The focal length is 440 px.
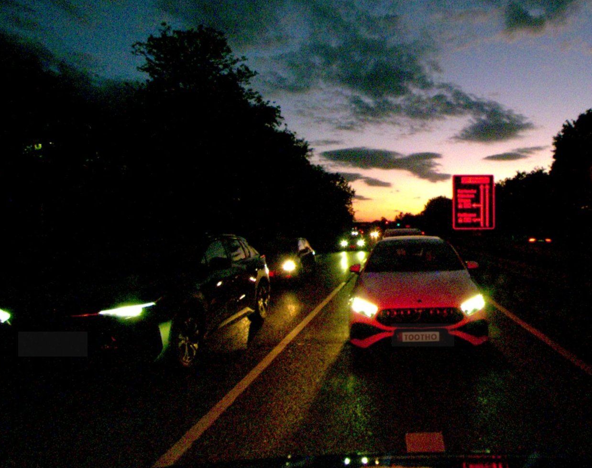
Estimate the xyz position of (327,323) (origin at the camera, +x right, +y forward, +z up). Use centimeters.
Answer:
(63, 807, -164)

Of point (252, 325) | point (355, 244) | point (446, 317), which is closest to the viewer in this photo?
point (446, 317)

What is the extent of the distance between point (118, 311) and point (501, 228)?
237ft

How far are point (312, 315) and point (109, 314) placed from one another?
4840mm

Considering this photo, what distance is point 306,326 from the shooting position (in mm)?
7962

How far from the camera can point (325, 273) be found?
1763 cm

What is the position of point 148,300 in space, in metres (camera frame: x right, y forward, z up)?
(-1.52, 5.16, -0.72)

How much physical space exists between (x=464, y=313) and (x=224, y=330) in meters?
3.40

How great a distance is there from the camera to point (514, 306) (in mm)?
8310

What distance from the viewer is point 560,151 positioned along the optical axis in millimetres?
34980

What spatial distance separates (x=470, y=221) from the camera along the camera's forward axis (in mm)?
24575

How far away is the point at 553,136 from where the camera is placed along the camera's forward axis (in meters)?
35.9

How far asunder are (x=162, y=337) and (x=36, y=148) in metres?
42.5

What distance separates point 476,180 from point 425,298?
2175 cm

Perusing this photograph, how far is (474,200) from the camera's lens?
24482 mm

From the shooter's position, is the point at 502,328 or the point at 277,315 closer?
the point at 502,328

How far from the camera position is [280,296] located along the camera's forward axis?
12.1 meters

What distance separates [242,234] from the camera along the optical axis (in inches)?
1513

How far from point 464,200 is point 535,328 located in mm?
19370

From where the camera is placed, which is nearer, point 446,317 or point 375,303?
point 446,317

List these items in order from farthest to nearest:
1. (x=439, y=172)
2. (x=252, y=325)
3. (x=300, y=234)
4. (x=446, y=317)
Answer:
(x=300, y=234) > (x=439, y=172) > (x=252, y=325) > (x=446, y=317)

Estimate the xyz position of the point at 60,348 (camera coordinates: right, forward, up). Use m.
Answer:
(-2.12, 4.65, -1.07)
